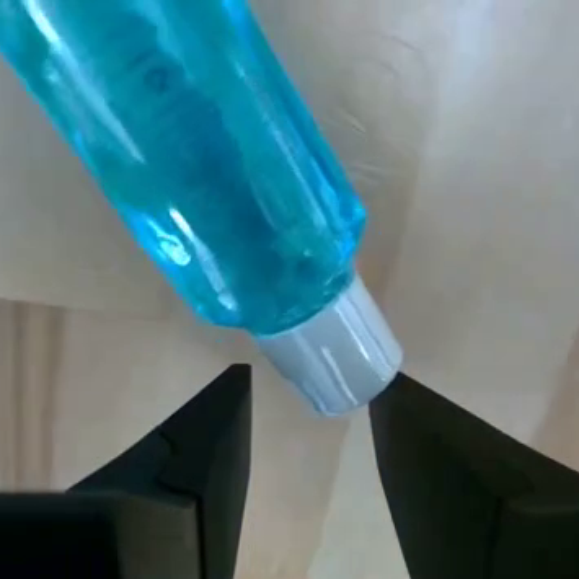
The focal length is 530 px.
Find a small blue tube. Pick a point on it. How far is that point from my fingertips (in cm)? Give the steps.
Where the fingertips would meet: at (312, 386), depth ≈ 10.9 cm
Small blue tube: at (180, 180), depth ≈ 7.8 cm
Forward = object depth - fingertip depth = 7.8 - 10.9 = -3.1 cm
Right of the fingertips ≈ -2.2 cm
Down from the fingertips ≈ -3.5 cm
Total distance = √(forward² + right² + down²) = √((-3.1)² + (-2.2)² + (-3.5)²) = 5.2 cm
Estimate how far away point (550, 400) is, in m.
0.120
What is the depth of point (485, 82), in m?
0.094
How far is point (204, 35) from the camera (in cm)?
7.3
